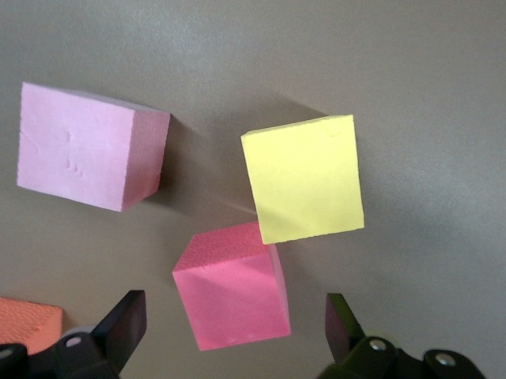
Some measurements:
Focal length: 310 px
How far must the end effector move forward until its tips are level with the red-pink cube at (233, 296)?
About 2.3 cm
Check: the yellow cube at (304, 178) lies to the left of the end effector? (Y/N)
N
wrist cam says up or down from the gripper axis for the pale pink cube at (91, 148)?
Up
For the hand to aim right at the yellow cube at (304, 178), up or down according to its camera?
Up
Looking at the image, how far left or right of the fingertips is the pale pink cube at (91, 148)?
8.1 cm left
